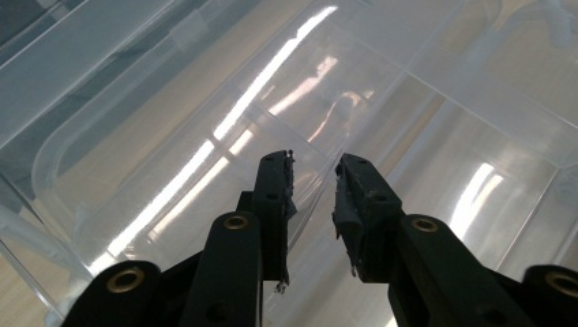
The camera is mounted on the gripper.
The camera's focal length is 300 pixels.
Operator: From this vantage point, how far off is the spot at pixel 124,49? Roughly is fine. Write numbers in words.
Robot: thirty-one centimetres
Operator: Range to the spot at pixel 295,136? Roughly is fine. Write numbers in words.
Robot: twenty-eight centimetres
Operator: Where along the depth axis is the spot at pixel 454,229, counting from the camera? Roughly is fine. Write numbers in words.
Robot: twenty-five centimetres
Operator: what depth is the spot at pixel 537,175 at
Roughly is fine. Write numbers in words.
Robot: twenty-six centimetres
Operator: In this picture, how far from the camera is the spot at pixel 432,25? Roughly is fine. Write numbers in words.
Robot: thirty-two centimetres
Operator: What depth does the camera see the spot at pixel 327,22 at? Roughly is fine. Write numbers in words.
Robot: thirty-two centimetres
